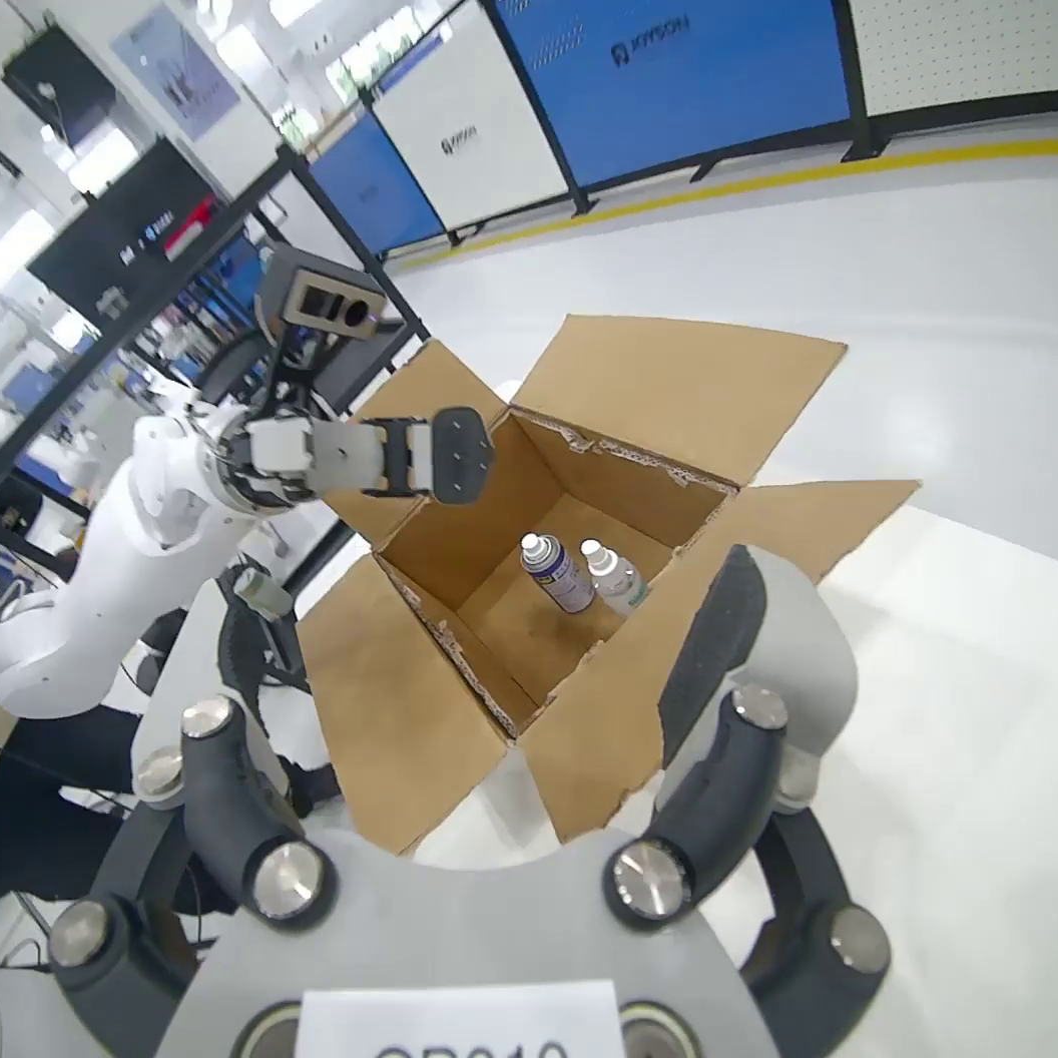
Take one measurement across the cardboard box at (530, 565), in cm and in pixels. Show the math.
True size ≈ 46.8 cm
Edge pixels: (338, 775), (749, 329)
Size in pixels = sqrt((749 - 338)^2 + (775 - 329)^2) = 606 px
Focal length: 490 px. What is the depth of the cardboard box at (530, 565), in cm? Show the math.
Distance = focal length * true size / size in pixels = 490 * 46.8 / 606 = 37.8 cm
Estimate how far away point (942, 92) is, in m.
1.426
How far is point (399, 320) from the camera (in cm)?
99.9
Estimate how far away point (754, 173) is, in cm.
201.6
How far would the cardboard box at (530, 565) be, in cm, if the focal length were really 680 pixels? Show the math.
Distance = focal length * true size / size in pixels = 680 * 46.8 / 606 = 52.5 cm
